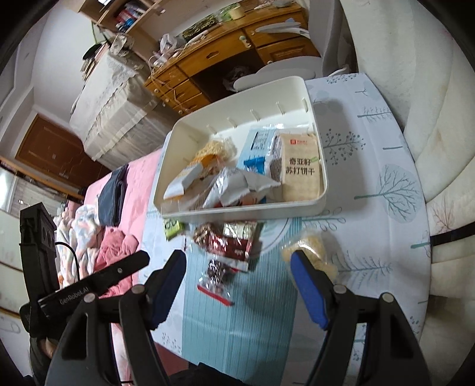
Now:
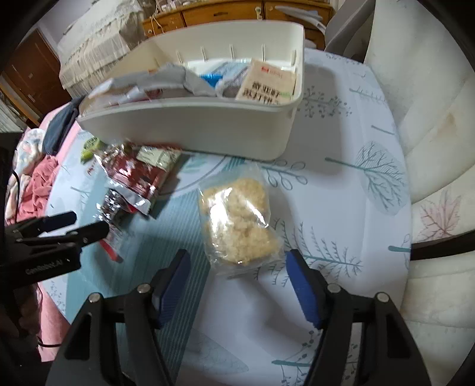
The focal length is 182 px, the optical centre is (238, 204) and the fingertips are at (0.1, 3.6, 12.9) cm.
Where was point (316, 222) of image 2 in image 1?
[357, 246]
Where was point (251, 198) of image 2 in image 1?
[314, 249]
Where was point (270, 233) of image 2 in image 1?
[329, 266]
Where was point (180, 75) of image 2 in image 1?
[243, 180]
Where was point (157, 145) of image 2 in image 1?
[237, 221]
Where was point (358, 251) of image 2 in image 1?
[388, 257]
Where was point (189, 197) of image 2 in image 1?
[272, 252]
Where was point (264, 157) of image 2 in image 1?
[314, 213]
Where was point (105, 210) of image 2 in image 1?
[212, 274]
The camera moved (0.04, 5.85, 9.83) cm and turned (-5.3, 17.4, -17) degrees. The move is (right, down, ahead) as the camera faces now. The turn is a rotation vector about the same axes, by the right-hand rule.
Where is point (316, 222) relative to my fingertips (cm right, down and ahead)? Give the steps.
In image 1: (357, 246)
Lens distortion: too large to triangulate
Estimated depth ~ 16.6 cm
Right of the camera ~ 7.6 cm
Down from the camera ~ 1.7 cm
From the fingertips = (right, down, depth) - fingertips = (7.6, 1.7, 16.6) - (0.1, 3.6, 12.9) = (7.5, -1.9, 3.7) cm
Would the fingertips close on that exact spot? no
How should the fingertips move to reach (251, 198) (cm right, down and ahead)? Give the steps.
In image 1: (314, 249)
Lens distortion: too large to triangulate
Estimated depth ~ 14.4 cm
Right of the camera = (x - centre x) * depth / focal length = (251 - 238) * 14.4 / 182 = 1.0 cm
Down from the camera = (y - centre y) * depth / focal length = (198 - 204) * 14.4 / 182 = -0.5 cm
From the fingertips = (right, down, depth) - fingertips = (1.0, -0.5, 14.4) - (0.1, 3.6, 12.9) = (0.9, -4.1, 1.5) cm
Would the fingertips close on that exact spot? no
